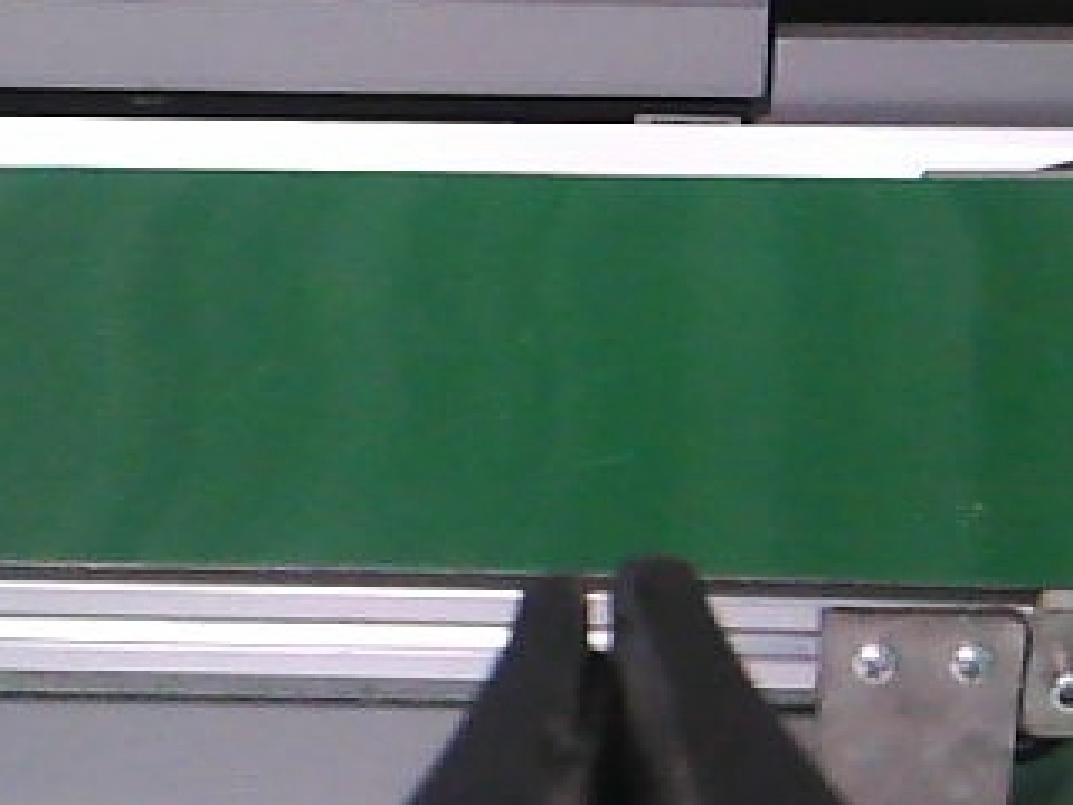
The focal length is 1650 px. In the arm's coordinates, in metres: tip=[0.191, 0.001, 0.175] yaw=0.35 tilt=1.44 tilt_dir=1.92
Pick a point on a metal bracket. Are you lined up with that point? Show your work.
Metal bracket: at (917, 685)
Spot straight below the gripper: below the image
Gap right in the image ~ 0.045 m
Gap up in the image ~ 0.123 m
Image right, in the arm's axes = (cos(yaw), sin(yaw)) = (cos(0.35), sin(0.35)) = (0.939, 0.343)
Image up, in the arm's axes = (-sin(yaw), cos(yaw)) = (-0.343, 0.939)
Move = gap right * image right + gap up * image up = 0.045 * (0.939, 0.343) + 0.123 * (-0.343, 0.939) = (0.000, 0.131) m
Goal = tip + move = (0.191, 0.001) + (0.000, 0.131) = (0.191, 0.132) m
Distance to move = sqrt(0.000**2 + 0.131**2) = 0.131 m
Lined up (within 0.02 m)? 0.131 >= 0.02, so no
